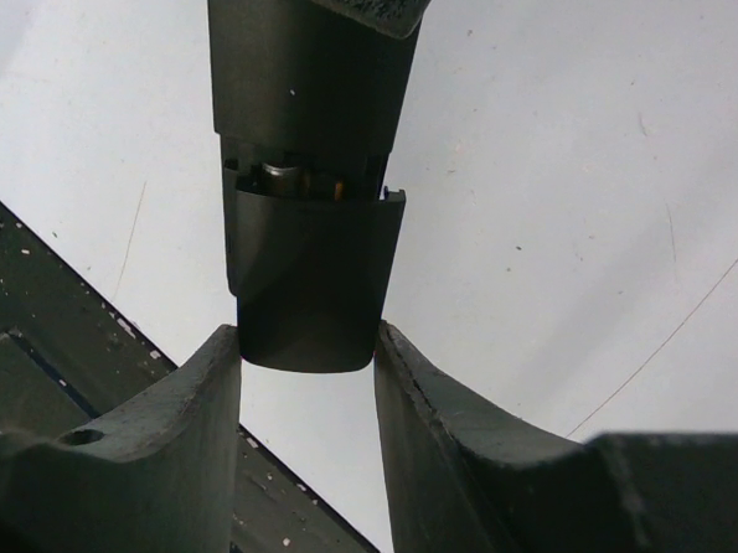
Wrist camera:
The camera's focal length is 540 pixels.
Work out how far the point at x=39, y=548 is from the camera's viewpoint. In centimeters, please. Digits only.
3.8
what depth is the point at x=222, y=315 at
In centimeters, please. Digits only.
29.5
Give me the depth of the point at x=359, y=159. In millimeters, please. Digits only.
108
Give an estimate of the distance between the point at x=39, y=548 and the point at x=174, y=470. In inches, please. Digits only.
1.0
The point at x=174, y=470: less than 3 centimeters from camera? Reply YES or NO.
NO
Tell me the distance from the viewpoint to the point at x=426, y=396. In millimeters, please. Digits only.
93
